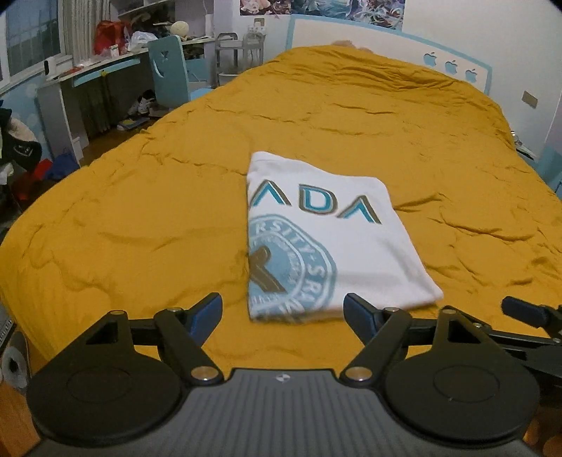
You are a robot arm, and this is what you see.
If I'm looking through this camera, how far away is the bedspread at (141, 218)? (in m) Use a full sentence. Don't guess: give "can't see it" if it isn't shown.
Seen from the camera, the bedspread at (141, 218) lies at a depth of 0.340 meters.
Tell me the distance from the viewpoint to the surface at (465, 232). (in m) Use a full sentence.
The distance from the camera to the surface at (465, 232) is 0.420 meters.
